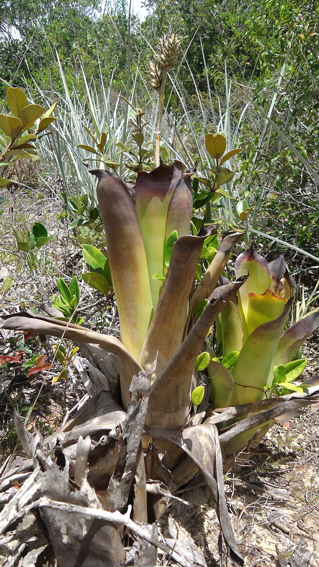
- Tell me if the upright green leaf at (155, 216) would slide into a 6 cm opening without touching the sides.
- No
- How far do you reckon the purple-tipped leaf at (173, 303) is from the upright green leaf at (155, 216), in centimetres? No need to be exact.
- 22 cm
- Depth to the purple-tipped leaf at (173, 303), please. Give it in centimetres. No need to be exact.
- 94 cm
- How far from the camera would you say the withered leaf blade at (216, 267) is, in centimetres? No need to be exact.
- 99 cm
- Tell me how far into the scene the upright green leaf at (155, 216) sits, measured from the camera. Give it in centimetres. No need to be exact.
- 103 cm
